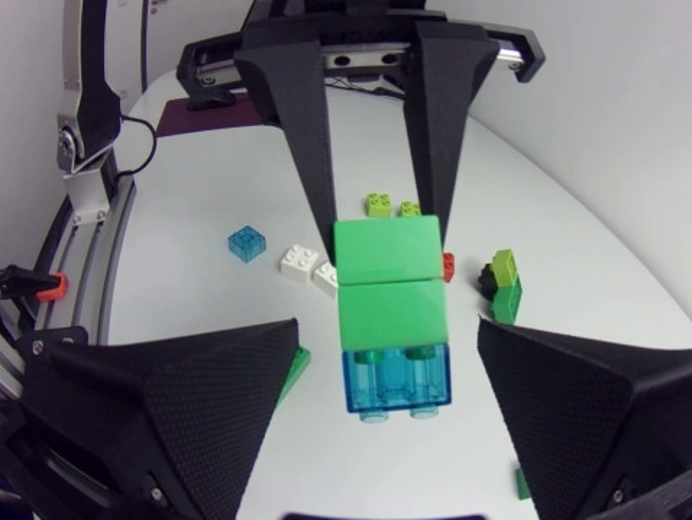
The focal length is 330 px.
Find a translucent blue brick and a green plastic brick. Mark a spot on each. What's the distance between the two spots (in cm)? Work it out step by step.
Translucent blue brick: pixel (397, 377), depth ≈ 9.3 cm
Green plastic brick: pixel (391, 312), depth ≈ 9.2 cm
Offset across the image ≈ 2.1 cm
Depth offset = 9.3 - 9.2 = 0.1 cm
Straight-line distance = √(offset across the image² + depth offset²) = √(2.1² + 0.1²) = 2.1 cm
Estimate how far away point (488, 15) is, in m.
0.809
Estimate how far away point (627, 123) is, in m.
0.548
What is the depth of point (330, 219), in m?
0.100
